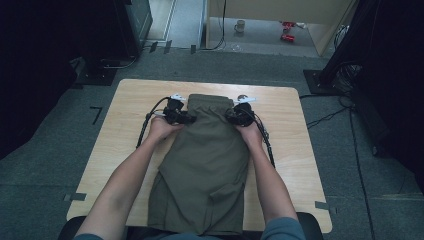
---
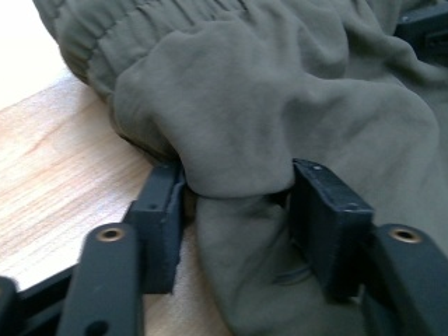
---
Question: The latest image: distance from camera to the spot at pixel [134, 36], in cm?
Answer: ~8.7 cm

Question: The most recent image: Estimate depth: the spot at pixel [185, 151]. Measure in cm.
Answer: ~8.2 cm

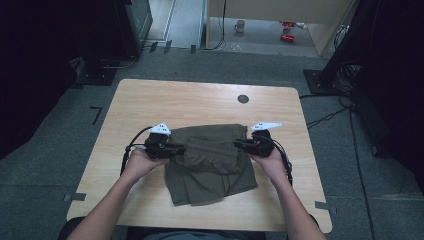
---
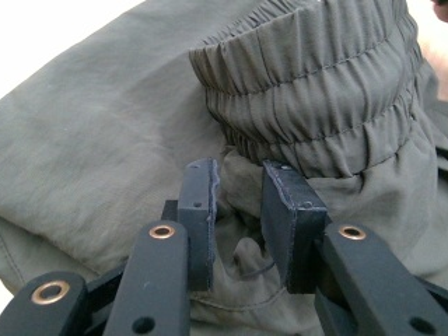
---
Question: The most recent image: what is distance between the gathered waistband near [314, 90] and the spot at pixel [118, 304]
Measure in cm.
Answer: ~9.8 cm

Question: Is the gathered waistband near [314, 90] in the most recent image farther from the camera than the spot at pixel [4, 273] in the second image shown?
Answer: Yes

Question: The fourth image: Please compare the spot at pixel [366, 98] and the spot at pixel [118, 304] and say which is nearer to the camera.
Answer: The spot at pixel [118, 304]

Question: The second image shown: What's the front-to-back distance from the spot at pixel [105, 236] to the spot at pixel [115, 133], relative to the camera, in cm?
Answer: ~5.4 cm

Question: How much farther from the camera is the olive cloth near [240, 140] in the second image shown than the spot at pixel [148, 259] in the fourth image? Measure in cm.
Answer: 2.3 cm

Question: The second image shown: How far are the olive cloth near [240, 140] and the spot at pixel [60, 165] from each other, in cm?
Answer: ~7.0 cm

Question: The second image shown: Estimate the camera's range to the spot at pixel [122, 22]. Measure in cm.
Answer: ~8.7 cm

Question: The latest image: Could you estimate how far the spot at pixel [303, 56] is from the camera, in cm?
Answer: ~9.8 cm

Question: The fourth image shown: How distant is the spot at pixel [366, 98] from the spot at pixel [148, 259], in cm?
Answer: ~10.0 cm

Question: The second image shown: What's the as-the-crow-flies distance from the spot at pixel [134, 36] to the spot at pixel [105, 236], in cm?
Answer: ~5.7 cm

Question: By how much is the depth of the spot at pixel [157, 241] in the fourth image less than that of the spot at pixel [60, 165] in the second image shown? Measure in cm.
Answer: 4.2 cm

